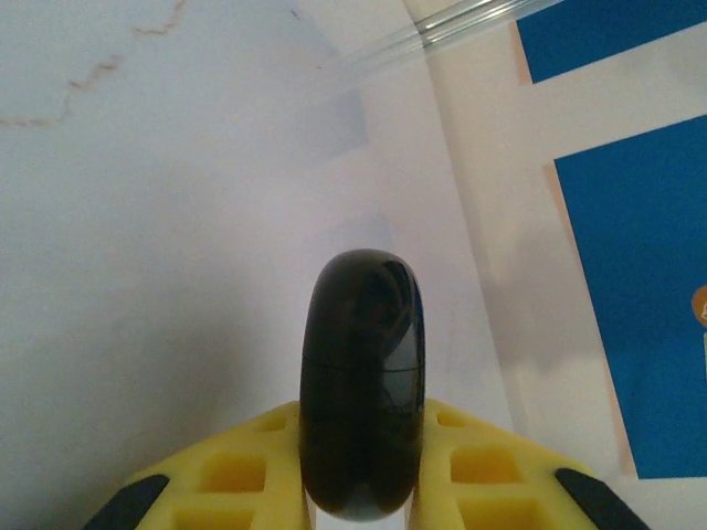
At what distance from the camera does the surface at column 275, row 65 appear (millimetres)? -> 168 mm
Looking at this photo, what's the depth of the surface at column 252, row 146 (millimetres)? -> 139 mm
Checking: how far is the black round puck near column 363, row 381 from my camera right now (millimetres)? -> 62 mm
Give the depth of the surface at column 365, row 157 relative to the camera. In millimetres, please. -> 246 mm
